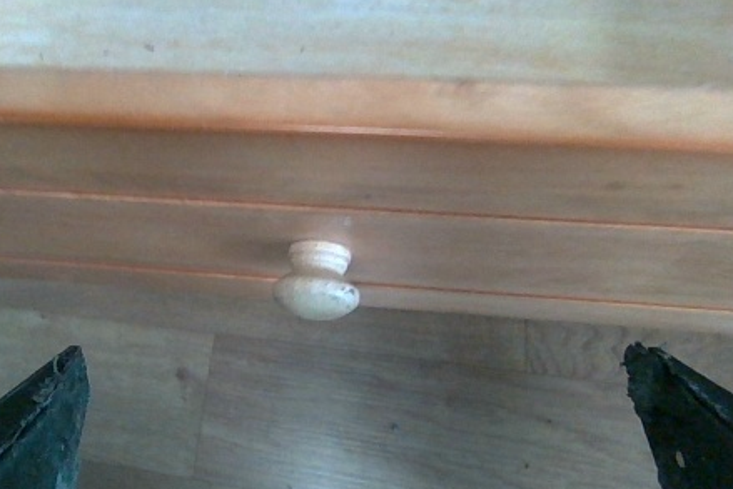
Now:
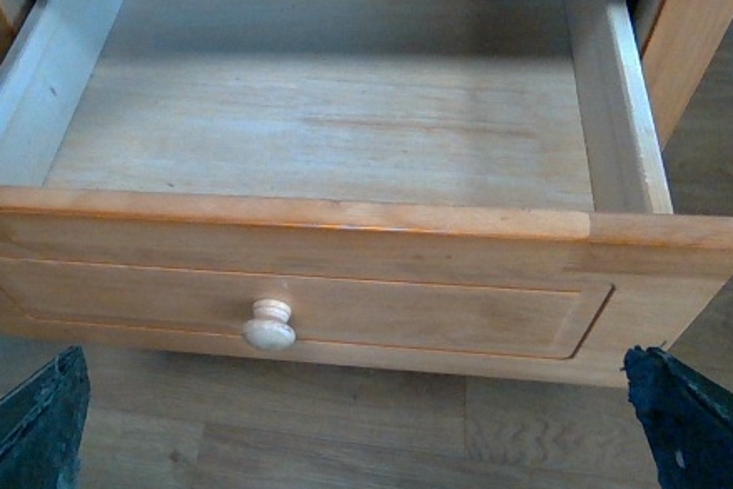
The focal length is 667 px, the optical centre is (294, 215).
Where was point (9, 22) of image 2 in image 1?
out of view
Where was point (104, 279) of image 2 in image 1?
[45, 212]
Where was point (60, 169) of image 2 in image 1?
out of view
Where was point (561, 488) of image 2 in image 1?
hidden
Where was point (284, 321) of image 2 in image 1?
[342, 275]
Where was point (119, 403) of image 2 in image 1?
[112, 311]
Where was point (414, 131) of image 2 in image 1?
out of view
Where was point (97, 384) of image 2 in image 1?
[85, 290]
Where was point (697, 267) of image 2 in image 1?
out of view
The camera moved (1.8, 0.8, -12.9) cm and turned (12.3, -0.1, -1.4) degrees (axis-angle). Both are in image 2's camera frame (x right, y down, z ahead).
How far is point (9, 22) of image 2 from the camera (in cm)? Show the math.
In image 1: out of view, so can't triangulate
Depth ≈ 41.6 cm
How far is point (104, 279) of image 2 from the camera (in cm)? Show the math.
In image 1: (45, 212)
Lens distortion: small
Without the rotation = (45, 212) rotated by (-12.3, 0.1, 1.4) degrees = (39, 351)
Disparity in y = 351 - 279 = 72 px
Pixels from centre = 351 - 215 = 136 px
Depth = (focal length * move down - pixels from centre * move ahead) / disparity = (667 * 0.8 - 136 * (-12.9)) / 72 = (533.6 - (-1754.4)) / 72 = 2288 / 72 = 31.8 cm
